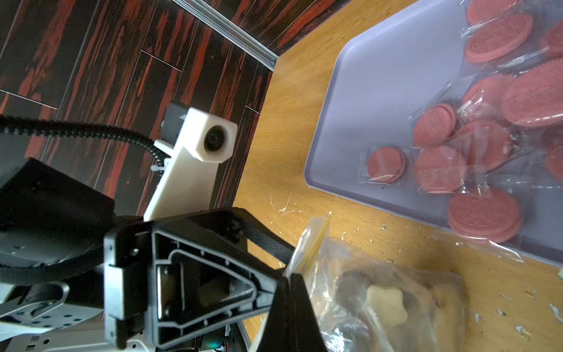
Question: sideways + vertical offset from gripper axis to the tray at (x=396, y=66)
a) left 0.157 metres and down 0.091 metres
b) right 0.157 metres and up 0.091 metres
c) left 0.157 metres and up 0.091 metres
d) right 0.157 metres and down 0.091 metres
Answer: b

Question: What's the along-axis gap between the gripper tips and the tray?
a) 1.554 metres
b) 0.257 metres
c) 0.853 metres
d) 0.469 metres
Answer: b

